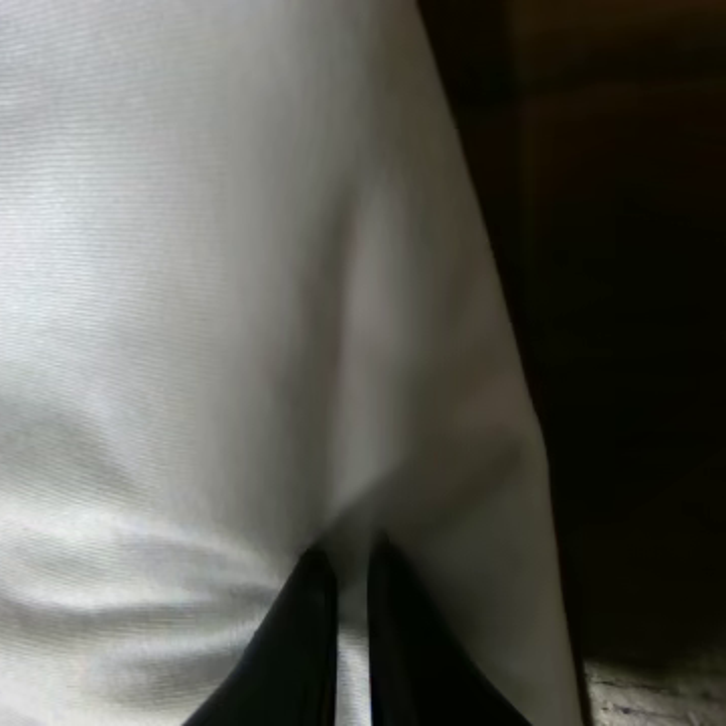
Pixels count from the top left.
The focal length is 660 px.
The gripper's vertical error to the white fabric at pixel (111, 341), expressed in its own frame, is thirty-two millimetres up.
Counting only the direction the gripper points, the white fabric is ahead of the jaw tips by twenty millimetres.
With respect to the gripper tips, the lateral displacement of the white fabric is thirty-six millimetres to the left.
